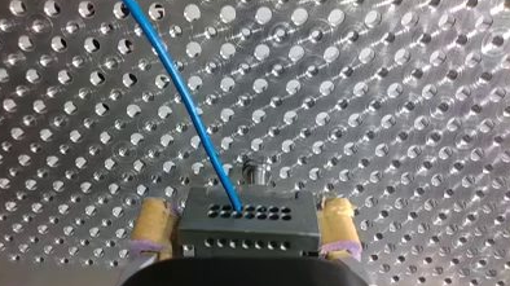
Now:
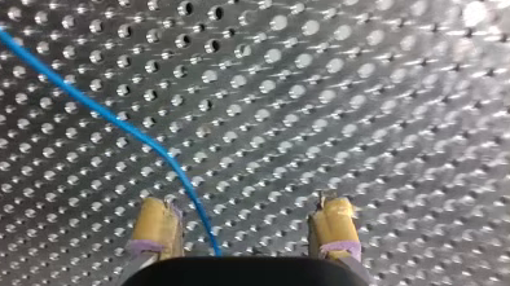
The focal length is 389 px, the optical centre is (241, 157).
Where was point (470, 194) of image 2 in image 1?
[493, 41]
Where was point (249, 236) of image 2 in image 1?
[235, 141]
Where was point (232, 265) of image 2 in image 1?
on the gripper
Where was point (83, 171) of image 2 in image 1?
[18, 91]
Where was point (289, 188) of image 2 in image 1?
[275, 71]
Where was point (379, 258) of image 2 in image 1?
[391, 142]
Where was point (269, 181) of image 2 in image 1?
[250, 66]
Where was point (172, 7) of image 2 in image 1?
out of view
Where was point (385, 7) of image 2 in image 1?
out of view
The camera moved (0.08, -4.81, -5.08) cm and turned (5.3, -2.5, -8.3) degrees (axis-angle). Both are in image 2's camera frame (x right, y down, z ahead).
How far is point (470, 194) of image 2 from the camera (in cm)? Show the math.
In image 1: (493, 41)
Lens distortion: small
With the camera's turn undone = (493, 41) rotated by (-5.3, 2.5, 8.3) degrees = (525, 115)
Parallax in y = 115 - 194 = -79 px
Pixels from centre = 115 - 157 = -42 px
Depth = (focal length × move down - pixels from centre × move ahead) / parallax = (389 × (-4.81) - (-42) × (-5.08)) / (-79) = (-1871.09 - 213.36) / (-79) = -2084.45 / (-79) = 26.4 cm
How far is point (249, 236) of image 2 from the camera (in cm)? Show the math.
In image 1: (235, 141)
Lens distortion: small
With the camera's turn undone = (235, 141) rotated by (-5.3, 2.5, 8.3) degrees = (252, 177)
Parallax in y = 177 - 236 = -59 px
Pixels from centre = 177 - 157 = 20 px
Depth = (focal length × move down - pixels from centre × move ahead) / parallax = (389 × (-4.81) - 20 × (-5.08)) / (-59) = (-1871.09 - (-101.6)) / (-59) = -1769.49 / (-59) = 30.0 cm
